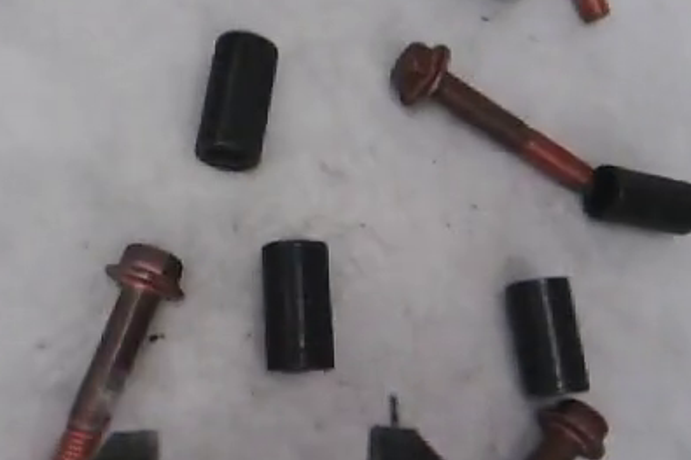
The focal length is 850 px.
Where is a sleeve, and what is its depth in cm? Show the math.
Location: (298, 305)
Opposite edges: (295, 239), (300, 371)
Size in the image = √((300 - 295)² + (371 - 239)²) = 132 px
Real size ≈ 3.4 cm
Depth = focal length × real size / size in the image = 850 × 3.4 / 132 = 21.9 cm
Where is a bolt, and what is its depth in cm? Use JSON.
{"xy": [111, 371], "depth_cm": 20.4}
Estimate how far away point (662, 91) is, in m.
0.301
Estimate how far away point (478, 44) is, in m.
0.276
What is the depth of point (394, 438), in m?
0.110
